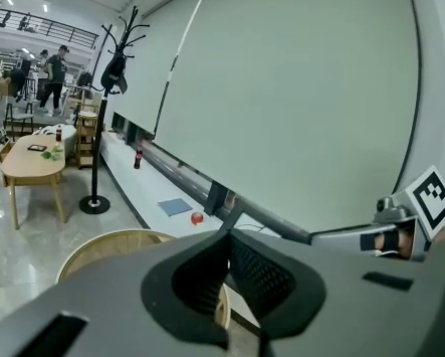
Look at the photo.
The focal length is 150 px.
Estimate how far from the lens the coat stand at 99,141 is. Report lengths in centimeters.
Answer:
About 104.5 cm from the camera.
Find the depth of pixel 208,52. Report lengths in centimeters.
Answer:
Its depth is about 90.6 cm.
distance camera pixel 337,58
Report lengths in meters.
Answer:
It's about 0.475 m away.
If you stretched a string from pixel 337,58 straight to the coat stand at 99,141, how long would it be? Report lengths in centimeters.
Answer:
That's roughly 171.4 cm.
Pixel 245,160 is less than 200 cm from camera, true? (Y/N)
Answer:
Y
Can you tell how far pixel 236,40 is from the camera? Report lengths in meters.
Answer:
Roughly 0.764 m.
